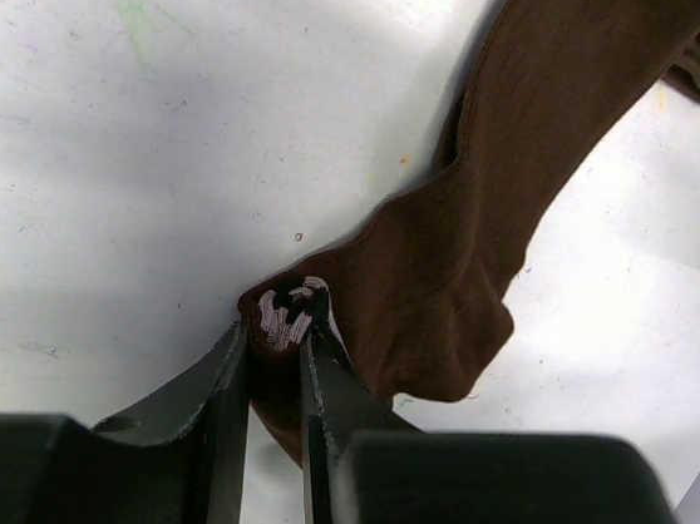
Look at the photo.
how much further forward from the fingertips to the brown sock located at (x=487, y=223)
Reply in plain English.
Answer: About 2.1 in.
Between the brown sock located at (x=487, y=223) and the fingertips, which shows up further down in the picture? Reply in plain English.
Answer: The fingertips are further down in the picture.
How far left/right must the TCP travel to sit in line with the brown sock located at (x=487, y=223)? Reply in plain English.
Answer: Maybe 3.0 in to the right.
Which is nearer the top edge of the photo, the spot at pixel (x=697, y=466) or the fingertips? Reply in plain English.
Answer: The fingertips are nearer the top of the photo than the spot at pixel (x=697, y=466).
